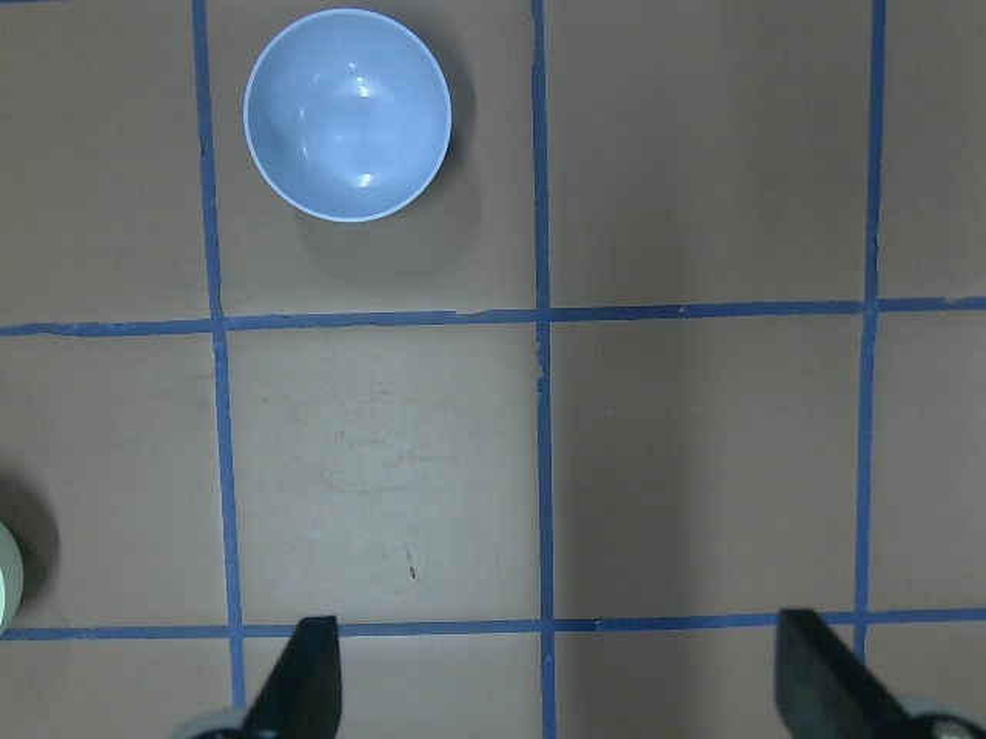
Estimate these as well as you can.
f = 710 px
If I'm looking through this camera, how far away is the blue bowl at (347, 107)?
50.6 centimetres
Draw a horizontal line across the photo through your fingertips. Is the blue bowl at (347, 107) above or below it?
above
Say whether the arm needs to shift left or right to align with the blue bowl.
left
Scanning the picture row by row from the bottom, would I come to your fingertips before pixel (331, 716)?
no
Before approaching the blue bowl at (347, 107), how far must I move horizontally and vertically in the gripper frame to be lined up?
left 12.1 centimetres, then up 20.5 centimetres
